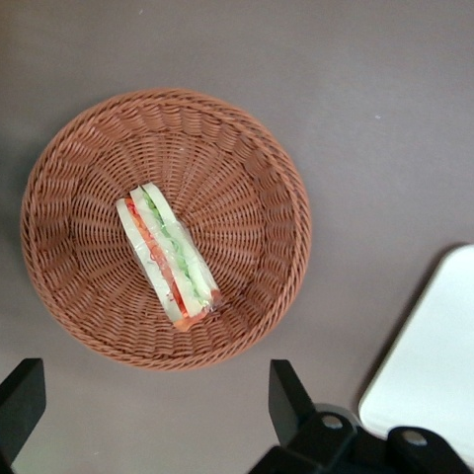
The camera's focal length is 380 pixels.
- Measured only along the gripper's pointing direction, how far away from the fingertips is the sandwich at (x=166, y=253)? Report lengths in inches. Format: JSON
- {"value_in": 7.6}
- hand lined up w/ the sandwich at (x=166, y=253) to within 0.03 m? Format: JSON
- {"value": true}
